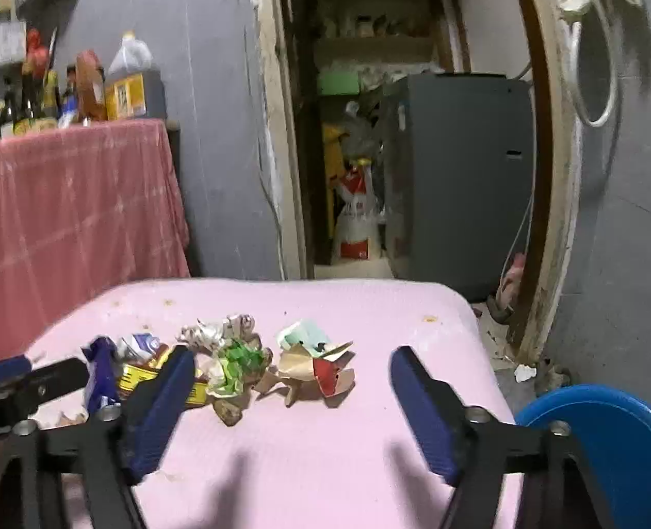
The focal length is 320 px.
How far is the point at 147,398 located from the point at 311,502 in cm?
10.3

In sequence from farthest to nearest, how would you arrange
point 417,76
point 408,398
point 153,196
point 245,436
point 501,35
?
point 501,35, point 417,76, point 153,196, point 245,436, point 408,398

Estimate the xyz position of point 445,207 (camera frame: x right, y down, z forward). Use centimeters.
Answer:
(41.2, -19.3, 101.2)

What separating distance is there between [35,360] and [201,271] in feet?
1.85

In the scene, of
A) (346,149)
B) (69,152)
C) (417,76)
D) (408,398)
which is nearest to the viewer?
(408,398)

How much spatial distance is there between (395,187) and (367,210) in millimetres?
327

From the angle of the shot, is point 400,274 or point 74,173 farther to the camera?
point 400,274

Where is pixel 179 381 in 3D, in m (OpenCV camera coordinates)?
(-0.046, 0.037, 0.088)

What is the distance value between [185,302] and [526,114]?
1.19 m

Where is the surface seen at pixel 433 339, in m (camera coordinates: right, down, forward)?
(0.088, 0.060, 0.242)

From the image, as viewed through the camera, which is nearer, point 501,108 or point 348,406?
point 348,406

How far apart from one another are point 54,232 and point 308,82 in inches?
52.19

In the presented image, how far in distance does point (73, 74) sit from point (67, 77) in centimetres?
2.4

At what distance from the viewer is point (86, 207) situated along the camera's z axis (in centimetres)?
35.6

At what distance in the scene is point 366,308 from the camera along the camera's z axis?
29.9 cm

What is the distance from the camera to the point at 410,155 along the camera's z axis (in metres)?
0.97

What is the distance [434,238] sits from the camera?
1060 mm

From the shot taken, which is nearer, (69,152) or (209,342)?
(209,342)

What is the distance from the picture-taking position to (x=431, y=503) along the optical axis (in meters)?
0.12

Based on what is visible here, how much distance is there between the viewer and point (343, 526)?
10.9cm

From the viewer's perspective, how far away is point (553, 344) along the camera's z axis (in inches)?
30.47

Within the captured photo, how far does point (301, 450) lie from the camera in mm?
154

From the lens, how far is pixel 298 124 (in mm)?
699
